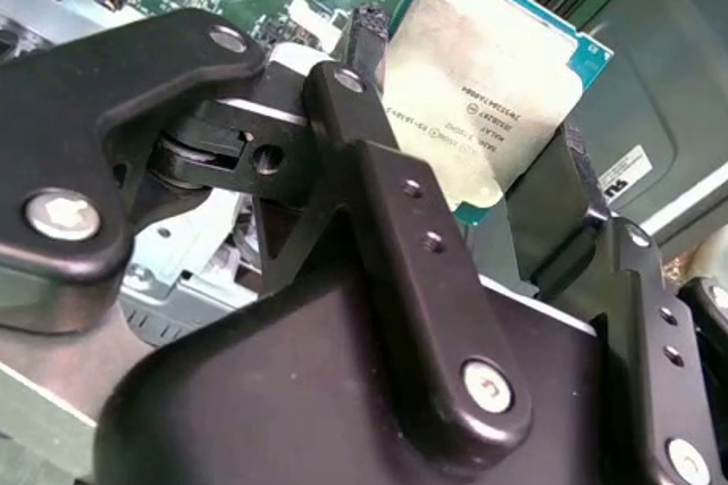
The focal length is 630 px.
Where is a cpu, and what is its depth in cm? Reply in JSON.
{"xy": [500, 53], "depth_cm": 14.9}
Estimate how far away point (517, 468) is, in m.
0.074
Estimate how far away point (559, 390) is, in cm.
8.8
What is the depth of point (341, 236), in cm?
9.9
